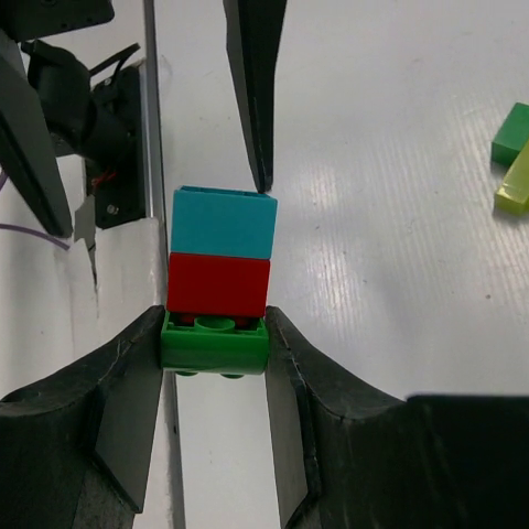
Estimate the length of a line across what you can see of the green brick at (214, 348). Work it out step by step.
Physical span ≈ 1.8 cm
Edge pixels: (213, 373), (216, 317)
Apparent span = sqrt((216 - 213)^2 + (373 - 317)^2) = 56 px
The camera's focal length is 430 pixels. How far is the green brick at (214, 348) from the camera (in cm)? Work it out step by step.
Distance from the camera = focal length * physical span / apparent span = 430 * 1.8 / 56 = 13.8 cm
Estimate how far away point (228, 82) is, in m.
0.46
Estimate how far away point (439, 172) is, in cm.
33.8
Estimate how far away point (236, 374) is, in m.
0.13
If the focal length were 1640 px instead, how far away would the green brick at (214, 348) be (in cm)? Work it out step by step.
Distance from the camera = focal length * physical span / apparent span = 1640 * 1.8 / 56 = 52.7 cm
